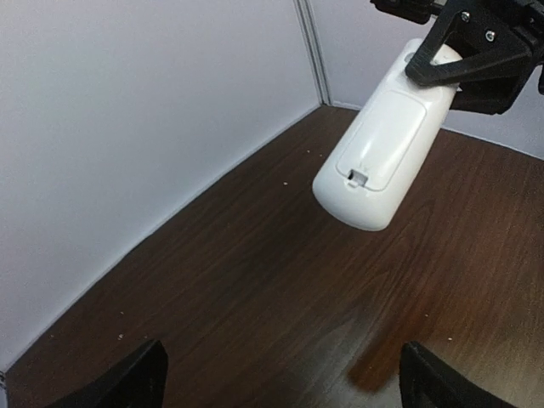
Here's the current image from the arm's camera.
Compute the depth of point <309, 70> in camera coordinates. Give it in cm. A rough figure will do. I'd estimate 77 centimeters.
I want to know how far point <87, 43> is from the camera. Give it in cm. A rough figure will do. Estimated at 38 centimeters.
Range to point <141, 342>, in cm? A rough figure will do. It's about 38 centimeters away.
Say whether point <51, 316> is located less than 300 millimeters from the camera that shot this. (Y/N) N
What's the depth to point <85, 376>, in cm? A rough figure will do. Point <85, 376> sits about 35 centimeters away.
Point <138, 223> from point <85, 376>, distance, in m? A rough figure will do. Best guess: 0.34 meters.
